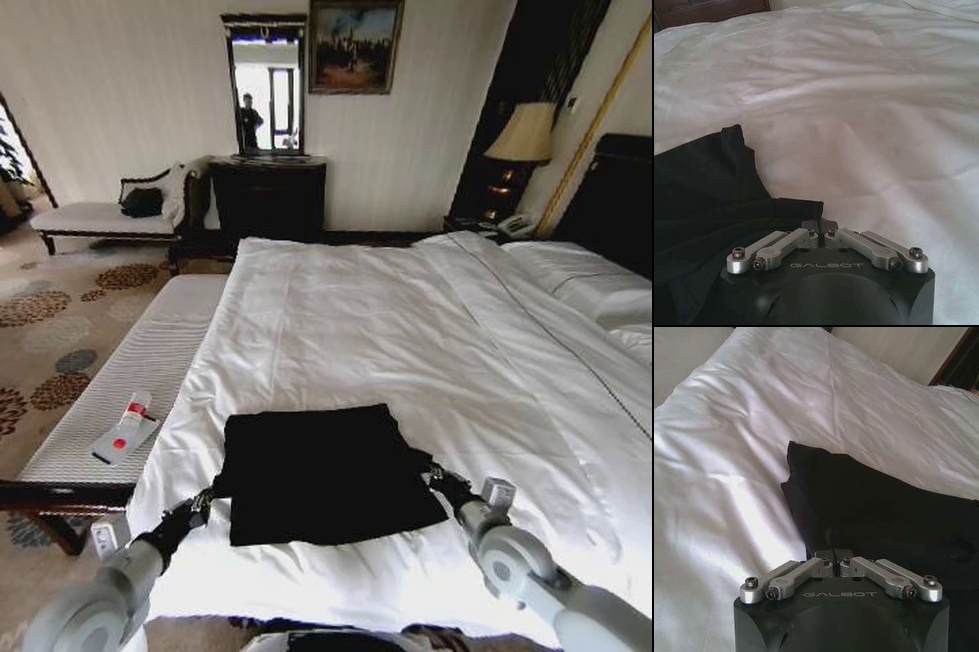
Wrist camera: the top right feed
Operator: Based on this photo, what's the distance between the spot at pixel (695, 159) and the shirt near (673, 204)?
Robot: ~2.4 inches
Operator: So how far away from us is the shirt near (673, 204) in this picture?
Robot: ~11.0 inches
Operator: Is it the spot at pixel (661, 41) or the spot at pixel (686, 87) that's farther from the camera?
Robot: the spot at pixel (661, 41)
